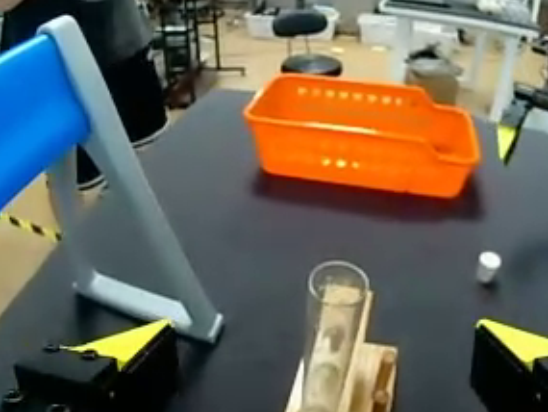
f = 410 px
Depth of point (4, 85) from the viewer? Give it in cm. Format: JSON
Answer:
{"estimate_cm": 18}
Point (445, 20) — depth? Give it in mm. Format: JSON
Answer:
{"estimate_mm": 1432}
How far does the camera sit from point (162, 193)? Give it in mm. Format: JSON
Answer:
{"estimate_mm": 521}
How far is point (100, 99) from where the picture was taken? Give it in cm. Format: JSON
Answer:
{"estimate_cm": 23}
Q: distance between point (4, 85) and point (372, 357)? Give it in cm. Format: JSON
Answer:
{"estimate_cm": 32}
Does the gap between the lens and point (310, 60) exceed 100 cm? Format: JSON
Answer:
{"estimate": true}
